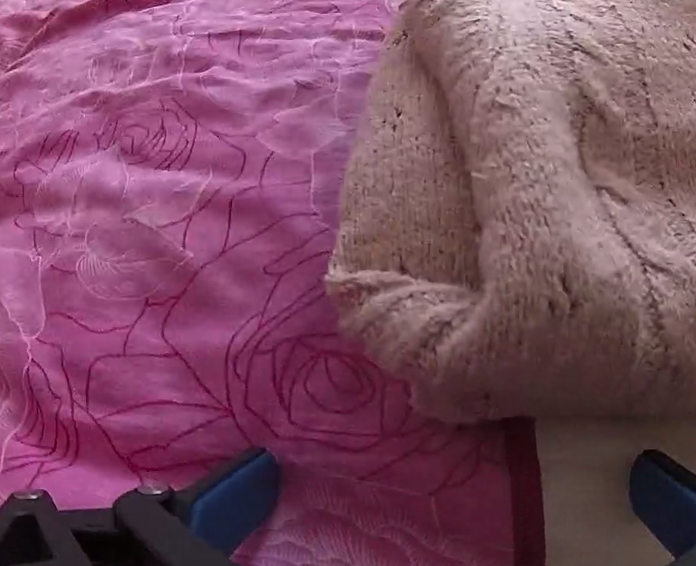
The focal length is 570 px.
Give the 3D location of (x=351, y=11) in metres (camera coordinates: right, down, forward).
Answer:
(-0.003, -0.140, 0.275)

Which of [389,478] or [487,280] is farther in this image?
[389,478]

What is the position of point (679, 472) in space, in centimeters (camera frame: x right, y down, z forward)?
(7.1, 4.1, 10.4)

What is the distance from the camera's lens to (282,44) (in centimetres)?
26.1

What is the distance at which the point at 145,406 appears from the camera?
162 millimetres

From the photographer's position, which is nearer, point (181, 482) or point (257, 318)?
point (181, 482)

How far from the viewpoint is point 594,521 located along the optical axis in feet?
0.423

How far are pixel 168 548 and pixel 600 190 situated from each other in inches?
4.75

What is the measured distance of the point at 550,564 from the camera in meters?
0.125

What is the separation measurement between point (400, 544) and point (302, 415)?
4.5 centimetres

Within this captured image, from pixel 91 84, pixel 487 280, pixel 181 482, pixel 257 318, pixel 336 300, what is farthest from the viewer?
pixel 91 84

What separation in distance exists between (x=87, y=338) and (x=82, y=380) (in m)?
0.015

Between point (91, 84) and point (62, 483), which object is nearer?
point (62, 483)

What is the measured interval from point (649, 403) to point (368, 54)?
190mm

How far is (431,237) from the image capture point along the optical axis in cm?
13.0

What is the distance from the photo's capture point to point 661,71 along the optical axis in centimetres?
14.8

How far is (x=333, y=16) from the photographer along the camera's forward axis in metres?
0.273

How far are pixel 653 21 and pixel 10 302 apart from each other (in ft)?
0.805

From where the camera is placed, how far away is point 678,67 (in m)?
0.149

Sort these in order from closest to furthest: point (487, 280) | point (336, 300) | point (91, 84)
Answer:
point (487, 280) < point (336, 300) < point (91, 84)

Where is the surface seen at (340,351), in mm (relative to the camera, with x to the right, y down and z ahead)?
(-2, 20, 166)

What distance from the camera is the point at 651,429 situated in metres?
0.141

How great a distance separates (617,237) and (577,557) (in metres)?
0.081
